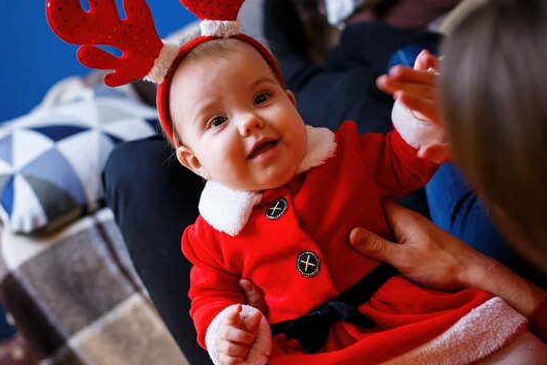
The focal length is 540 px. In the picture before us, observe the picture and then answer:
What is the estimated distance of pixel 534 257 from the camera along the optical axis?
0.46 meters

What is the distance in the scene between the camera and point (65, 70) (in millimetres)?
2708

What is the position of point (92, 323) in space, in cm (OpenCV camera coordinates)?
(-52, 41, 155)

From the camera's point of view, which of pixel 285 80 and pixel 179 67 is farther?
pixel 285 80

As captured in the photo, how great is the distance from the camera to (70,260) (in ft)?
5.06

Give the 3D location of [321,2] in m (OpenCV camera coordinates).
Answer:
(0.19, -0.72, 2.18)

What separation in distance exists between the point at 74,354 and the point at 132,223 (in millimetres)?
710

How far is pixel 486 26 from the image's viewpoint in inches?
15.8

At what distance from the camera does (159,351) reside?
1.59m

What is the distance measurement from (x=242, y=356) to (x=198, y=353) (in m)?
0.34

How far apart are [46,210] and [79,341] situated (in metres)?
0.39

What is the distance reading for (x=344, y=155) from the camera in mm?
836

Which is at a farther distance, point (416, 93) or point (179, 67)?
point (179, 67)

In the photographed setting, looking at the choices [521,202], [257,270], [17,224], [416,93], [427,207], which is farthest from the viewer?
[17,224]

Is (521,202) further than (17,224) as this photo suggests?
No

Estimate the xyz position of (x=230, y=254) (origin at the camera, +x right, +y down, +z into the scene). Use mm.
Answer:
(-64, 106, 794)

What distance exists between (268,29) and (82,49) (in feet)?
3.88

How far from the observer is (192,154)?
842 mm

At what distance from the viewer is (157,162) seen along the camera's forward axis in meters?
1.05

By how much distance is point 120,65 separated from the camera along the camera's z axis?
771mm

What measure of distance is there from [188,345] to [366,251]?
1.38 ft

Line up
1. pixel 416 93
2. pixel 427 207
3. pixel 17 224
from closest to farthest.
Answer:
pixel 416 93
pixel 427 207
pixel 17 224

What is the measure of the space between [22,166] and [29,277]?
316mm
